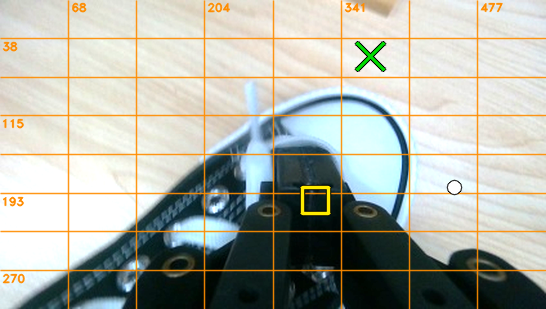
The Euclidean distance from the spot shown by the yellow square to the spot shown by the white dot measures one hundred seventeen millimetres.
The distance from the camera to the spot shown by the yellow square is eighty millimetres.
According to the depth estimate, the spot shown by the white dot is one hundred fifty-five millimetres from the camera.
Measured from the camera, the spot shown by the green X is one hundred seventy-seven millimetres away.
